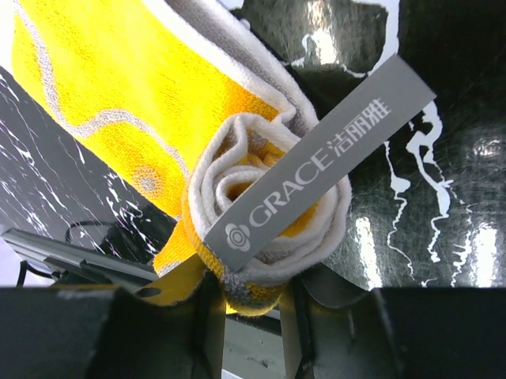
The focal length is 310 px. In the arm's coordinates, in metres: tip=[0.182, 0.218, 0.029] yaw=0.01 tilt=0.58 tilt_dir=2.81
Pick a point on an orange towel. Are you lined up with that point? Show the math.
Orange towel: pixel (111, 103)
Spot straight below the gripper: (272, 209)
Error right in the picture ≈ -0.080 m
Error up in the picture ≈ 0.049 m
Picture right, in the arm's axes = (cos(yaw), sin(yaw)) = (cos(0.01), sin(0.01)) = (1.000, 0.010)
Picture up, in the arm's axes = (-sin(yaw), cos(yaw)) = (-0.010, 1.000)
Move = error right × picture right + error up × picture up = -0.080 × (1.000, 0.010) + 0.049 × (-0.010, 1.000) = (-0.080, 0.048) m
Target = tip + move = (0.182, 0.218) + (-0.080, 0.048) = (0.102, 0.266) m
Distance to move = √((-0.080)² + 0.048²) = 0.093 m
Lined up (within 0.02 m)? 0.093 ≥ 0.02, so no
